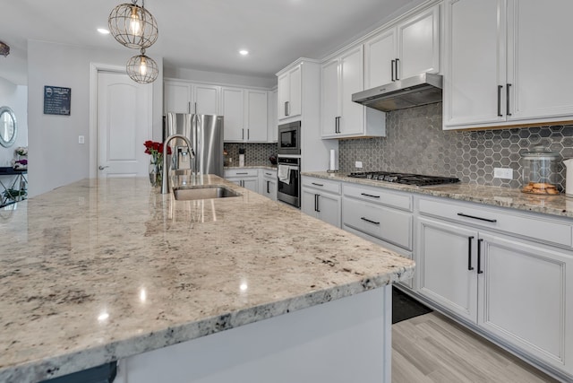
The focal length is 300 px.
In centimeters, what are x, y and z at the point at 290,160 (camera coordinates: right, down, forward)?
(6, -43, 416)

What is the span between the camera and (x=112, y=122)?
4.23 metres

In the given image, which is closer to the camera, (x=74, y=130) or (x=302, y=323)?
(x=302, y=323)

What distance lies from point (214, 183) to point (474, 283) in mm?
1871

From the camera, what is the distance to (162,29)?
3.44m

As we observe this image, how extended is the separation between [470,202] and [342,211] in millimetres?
1400

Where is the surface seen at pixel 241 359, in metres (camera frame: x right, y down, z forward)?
(-0.08, 0.30, 0.55)

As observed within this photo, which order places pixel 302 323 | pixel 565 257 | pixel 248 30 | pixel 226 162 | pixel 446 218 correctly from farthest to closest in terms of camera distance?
pixel 226 162
pixel 248 30
pixel 446 218
pixel 565 257
pixel 302 323

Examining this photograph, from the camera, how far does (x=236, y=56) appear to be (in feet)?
14.2

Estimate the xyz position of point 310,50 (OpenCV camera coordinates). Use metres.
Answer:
(0.33, -1.93, 4.18)

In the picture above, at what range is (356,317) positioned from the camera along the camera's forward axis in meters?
0.66

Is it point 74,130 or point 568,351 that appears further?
point 74,130

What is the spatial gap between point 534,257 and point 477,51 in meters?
1.38

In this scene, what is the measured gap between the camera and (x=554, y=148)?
191 centimetres

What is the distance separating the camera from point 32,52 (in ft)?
12.7

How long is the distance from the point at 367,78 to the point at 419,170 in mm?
1068

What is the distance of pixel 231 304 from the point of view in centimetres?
48

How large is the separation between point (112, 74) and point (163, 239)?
4.29 meters

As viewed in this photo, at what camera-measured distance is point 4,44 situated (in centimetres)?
397

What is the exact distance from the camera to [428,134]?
2793 millimetres

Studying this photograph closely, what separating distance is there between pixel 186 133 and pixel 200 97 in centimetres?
79

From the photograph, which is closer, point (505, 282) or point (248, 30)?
point (505, 282)

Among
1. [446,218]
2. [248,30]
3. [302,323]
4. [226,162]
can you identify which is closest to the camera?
[302,323]
